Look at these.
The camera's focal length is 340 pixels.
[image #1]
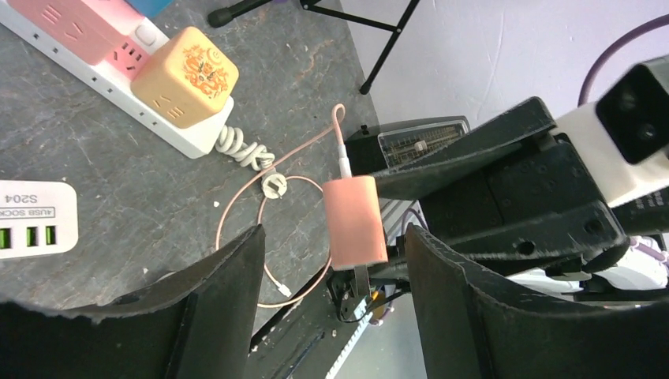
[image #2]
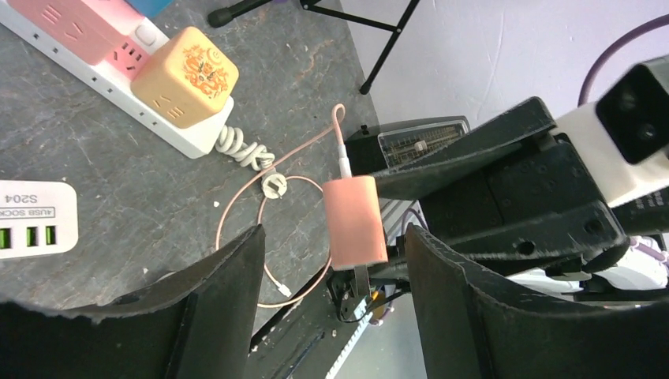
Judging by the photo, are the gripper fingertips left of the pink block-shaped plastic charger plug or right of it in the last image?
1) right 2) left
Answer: 1
